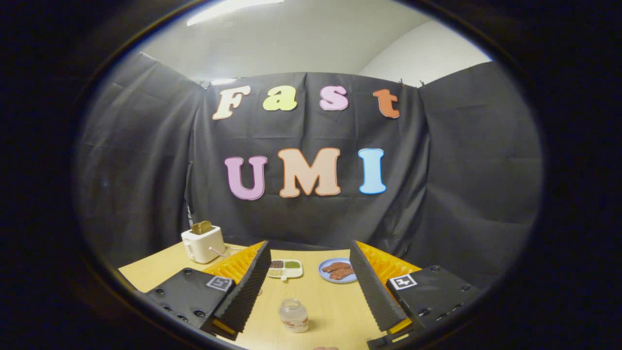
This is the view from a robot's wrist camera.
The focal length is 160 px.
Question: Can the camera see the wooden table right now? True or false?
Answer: true

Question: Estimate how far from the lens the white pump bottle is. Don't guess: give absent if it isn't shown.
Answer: absent

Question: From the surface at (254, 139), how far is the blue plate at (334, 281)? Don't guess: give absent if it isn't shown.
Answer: 0.945 m

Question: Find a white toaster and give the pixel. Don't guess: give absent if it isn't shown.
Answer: (203, 243)

